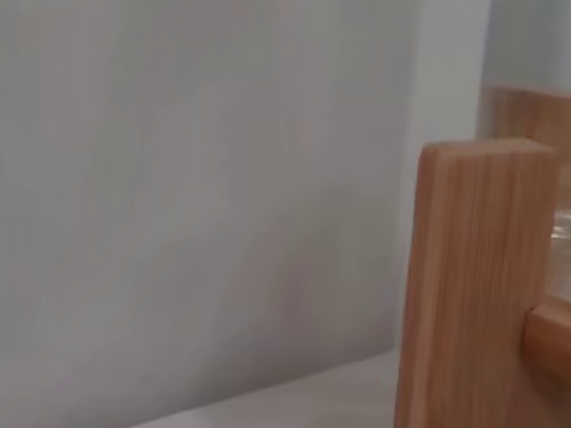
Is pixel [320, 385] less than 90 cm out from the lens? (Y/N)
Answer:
Y.
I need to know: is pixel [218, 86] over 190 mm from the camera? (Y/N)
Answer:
Y.
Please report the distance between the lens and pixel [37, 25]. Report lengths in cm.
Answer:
It's 35.0 cm away.
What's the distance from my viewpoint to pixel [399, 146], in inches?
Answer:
19.1 in.
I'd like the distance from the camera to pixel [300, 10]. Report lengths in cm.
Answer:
42.3 cm or so.
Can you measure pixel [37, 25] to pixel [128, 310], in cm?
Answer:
Close to 11.9 cm.
